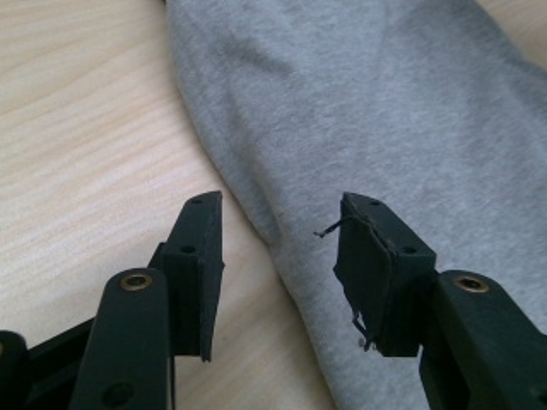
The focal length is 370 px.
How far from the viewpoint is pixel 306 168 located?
16.4cm

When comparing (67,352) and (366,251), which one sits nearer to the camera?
(67,352)

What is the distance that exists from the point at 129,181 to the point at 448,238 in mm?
143

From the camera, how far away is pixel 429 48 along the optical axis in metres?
0.239

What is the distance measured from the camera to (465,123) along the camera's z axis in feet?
0.698

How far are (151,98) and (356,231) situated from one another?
125mm

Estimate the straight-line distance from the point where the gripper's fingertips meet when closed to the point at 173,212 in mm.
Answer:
55

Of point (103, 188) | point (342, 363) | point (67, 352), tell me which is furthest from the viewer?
point (103, 188)

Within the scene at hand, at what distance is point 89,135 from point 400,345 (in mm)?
143

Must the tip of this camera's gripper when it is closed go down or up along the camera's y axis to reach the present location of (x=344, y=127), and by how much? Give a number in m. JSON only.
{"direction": "up", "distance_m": 0.045}

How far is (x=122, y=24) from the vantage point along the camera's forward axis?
7.54 inches

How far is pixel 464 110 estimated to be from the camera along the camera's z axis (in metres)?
0.218

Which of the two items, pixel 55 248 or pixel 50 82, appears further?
pixel 50 82

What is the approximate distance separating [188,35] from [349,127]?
9.4cm

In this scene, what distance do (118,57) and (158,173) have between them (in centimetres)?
7.2

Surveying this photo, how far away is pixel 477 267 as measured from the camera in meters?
0.170

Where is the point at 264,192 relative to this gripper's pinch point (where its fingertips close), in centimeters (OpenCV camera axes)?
(-0.7, -1.3, 4.5)

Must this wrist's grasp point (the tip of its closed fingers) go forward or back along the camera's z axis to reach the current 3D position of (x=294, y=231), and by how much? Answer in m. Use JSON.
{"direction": "forward", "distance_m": 0.024}

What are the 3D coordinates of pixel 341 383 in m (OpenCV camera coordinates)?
(0.019, 0.051, 0.107)

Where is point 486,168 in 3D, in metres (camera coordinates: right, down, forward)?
(0.110, -0.019, 0.199)

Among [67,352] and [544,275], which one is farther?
[544,275]

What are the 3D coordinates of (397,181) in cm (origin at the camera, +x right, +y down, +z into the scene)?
(5.8, -1.1, 17.9)

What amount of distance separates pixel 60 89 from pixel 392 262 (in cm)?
16.2

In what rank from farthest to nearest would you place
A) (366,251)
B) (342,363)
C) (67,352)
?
(342,363)
(366,251)
(67,352)

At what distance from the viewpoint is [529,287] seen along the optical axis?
0.170 m

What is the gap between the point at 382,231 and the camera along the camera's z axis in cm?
8.5

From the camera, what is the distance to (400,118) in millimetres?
201
